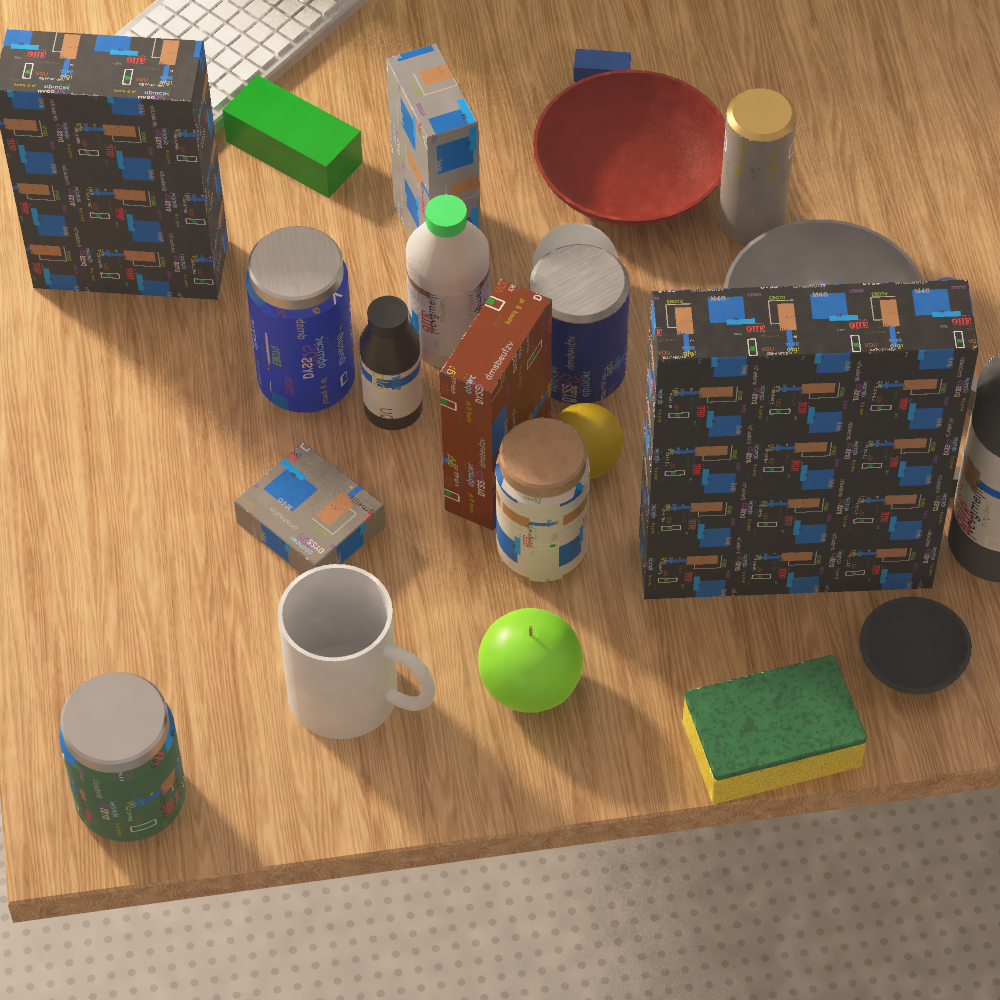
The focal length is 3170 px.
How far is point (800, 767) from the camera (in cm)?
220.2
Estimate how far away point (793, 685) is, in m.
2.220
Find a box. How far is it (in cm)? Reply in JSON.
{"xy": [430, 136], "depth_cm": 233.2}
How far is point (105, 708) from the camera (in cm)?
213.2
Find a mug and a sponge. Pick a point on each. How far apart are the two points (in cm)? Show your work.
Mug: at (342, 628), depth ≈ 226.6 cm
Sponge: at (773, 729), depth ≈ 220.0 cm
Gap in the image plane ≈ 31.0 cm
Depth gap = 226.6 - 220.0 = 6.6 cm
Straight-line distance = sqrt(gap in the image plane^2 + depth gap^2) = sqrt(31.0^2 + 6.6^2) = 31.7 cm
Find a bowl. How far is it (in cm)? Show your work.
Position in the image: (915, 645)
Edge pixels: (877, 607), (952, 682)
Apparent size = sqrt((952 - 877)^2 + (682 - 607)^2) = 106 px
Actual size ≈ 7.7 cm
Depth = focal length * actual size / apparent size = 3170 * 7.7 / 106 = 230.3 cm
